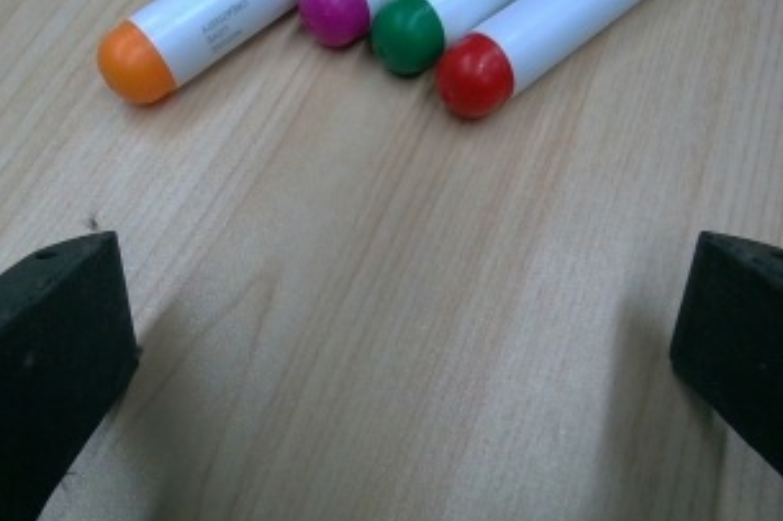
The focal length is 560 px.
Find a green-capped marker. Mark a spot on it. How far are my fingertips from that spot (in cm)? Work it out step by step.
Where the fingertips would meet: at (411, 279), depth ≈ 11.2 cm
Green-capped marker: at (409, 32), depth ≈ 10.6 cm
Ahead = object depth - fingertip depth = 10.6 - 11.2 = -0.6 cm
Right of the fingertips ≈ -0.1 cm
Down from the fingertips ≈ -4.7 cm
Total distance = sqrt(ahead^2 + right^2 + down^2) = sqrt((-0.6)^2 + (-0.1)^2 + (-4.7)^2) = 4.7 cm
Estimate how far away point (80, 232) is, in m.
0.104
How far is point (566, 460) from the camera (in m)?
0.089
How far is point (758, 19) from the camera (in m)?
0.126
